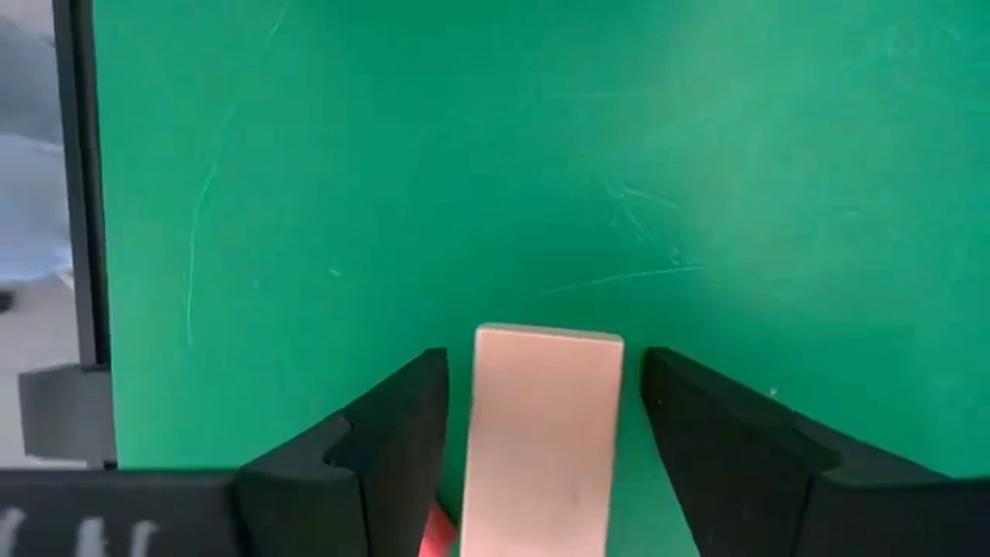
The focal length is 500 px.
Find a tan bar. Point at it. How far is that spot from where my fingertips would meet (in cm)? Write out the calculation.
Where the fingertips would meet: pixel (544, 367), depth ~ 10.9 cm
Tan bar: pixel (548, 370), depth ~ 9.2 cm
Forward = object depth - fingertip depth = 9.2 - 10.9 = -1.7 cm
Right of the fingertips ~ -0.1 cm
Down from the fingertips ~ -0.2 cm
Distance = sqrt(forward**2 + right**2 + down**2) = sqrt((-1.7)**2 + (-0.1)**2 + (-0.2)**2) = 1.7 cm
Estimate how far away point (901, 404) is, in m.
0.094
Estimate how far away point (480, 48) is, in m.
0.109
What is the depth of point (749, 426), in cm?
6.9
